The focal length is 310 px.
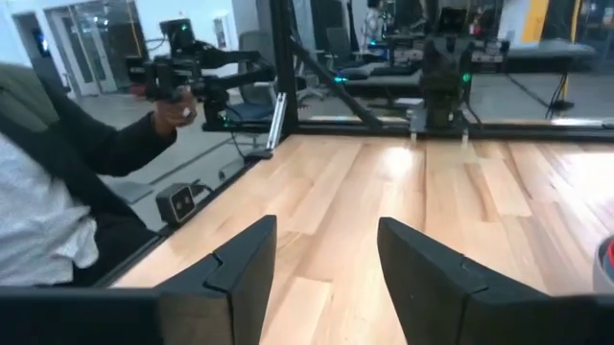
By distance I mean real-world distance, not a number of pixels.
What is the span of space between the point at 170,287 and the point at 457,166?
59.4 cm

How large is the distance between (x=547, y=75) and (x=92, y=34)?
5.01 meters

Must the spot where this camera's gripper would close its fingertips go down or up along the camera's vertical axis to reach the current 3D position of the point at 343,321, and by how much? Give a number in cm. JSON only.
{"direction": "down", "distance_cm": 11.8}

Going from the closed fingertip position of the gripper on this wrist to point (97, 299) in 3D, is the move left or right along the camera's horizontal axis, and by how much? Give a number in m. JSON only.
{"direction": "left", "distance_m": 0.033}

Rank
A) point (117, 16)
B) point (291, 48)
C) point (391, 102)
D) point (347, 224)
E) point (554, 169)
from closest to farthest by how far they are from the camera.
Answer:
point (347, 224) → point (554, 169) → point (291, 48) → point (391, 102) → point (117, 16)

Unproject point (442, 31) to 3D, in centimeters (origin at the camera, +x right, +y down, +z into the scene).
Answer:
(23.8, -24.8, 53.2)

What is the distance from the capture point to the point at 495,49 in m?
0.51

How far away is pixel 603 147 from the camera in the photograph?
592 mm

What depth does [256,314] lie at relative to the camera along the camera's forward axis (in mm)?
78

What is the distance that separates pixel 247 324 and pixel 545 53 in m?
1.13

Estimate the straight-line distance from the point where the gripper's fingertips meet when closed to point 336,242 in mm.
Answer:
295

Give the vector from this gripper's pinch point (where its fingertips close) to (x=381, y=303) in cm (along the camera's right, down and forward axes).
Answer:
(6.5, 10.8, 19.5)

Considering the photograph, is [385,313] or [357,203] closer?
[385,313]

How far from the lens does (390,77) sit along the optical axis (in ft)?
3.61

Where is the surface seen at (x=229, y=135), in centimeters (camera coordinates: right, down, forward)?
(-21.5, -11.3, 89.8)

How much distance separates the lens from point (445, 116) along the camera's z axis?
2.269ft

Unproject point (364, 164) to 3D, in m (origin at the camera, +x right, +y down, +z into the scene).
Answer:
(0.117, -0.020, 0.608)

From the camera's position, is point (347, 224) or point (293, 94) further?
point (293, 94)

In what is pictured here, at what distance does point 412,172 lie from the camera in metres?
0.56

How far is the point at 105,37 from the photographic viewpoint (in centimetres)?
416.5

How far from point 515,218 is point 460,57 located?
26.0 cm

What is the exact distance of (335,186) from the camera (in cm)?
53.4

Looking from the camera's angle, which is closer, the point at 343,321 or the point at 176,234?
the point at 343,321

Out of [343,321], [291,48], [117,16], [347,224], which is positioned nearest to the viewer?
[343,321]

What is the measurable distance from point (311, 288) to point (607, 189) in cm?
46.9

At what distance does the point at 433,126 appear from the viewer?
710mm

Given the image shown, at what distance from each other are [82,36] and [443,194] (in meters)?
5.12
